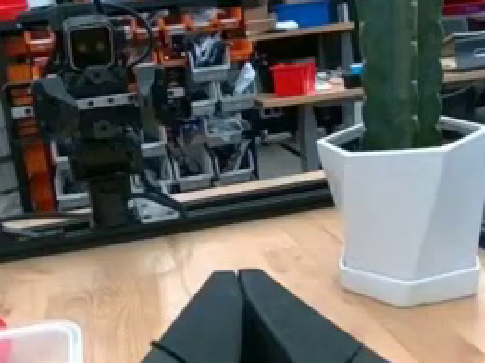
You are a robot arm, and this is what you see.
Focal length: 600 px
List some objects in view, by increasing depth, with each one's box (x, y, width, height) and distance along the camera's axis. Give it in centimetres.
- orange storage bin: [230, 39, 24, 22], 225.7 cm
- red plastic bin: [270, 61, 47, 35], 240.4 cm

